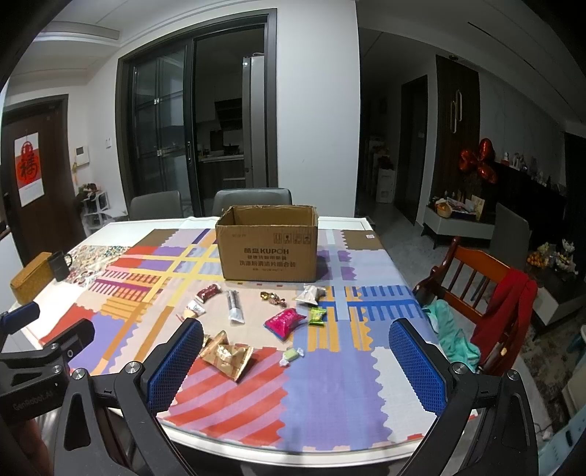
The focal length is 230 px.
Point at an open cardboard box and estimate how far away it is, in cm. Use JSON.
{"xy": [268, 249], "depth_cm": 50.9}
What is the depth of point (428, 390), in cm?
6.5
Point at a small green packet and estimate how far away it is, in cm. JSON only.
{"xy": [317, 315], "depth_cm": 43.7}
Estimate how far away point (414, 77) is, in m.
2.111
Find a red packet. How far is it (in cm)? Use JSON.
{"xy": [208, 292], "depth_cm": 49.7}
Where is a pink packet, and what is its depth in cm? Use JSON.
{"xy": [285, 321], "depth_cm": 40.6}
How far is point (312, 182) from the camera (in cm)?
163.2
